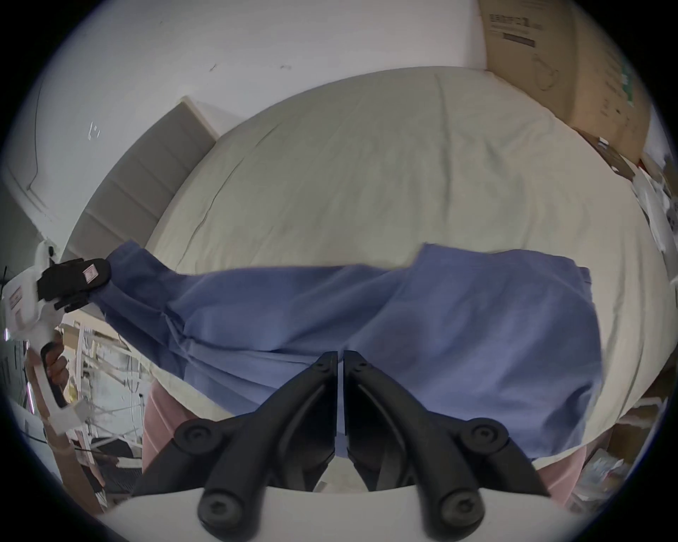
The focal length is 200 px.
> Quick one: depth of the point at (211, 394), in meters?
0.181
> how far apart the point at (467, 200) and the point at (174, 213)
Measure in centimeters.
80.9
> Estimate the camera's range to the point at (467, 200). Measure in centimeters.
18.6
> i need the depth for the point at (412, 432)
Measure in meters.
0.045
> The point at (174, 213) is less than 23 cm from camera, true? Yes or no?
no
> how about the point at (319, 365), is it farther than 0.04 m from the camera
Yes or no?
yes
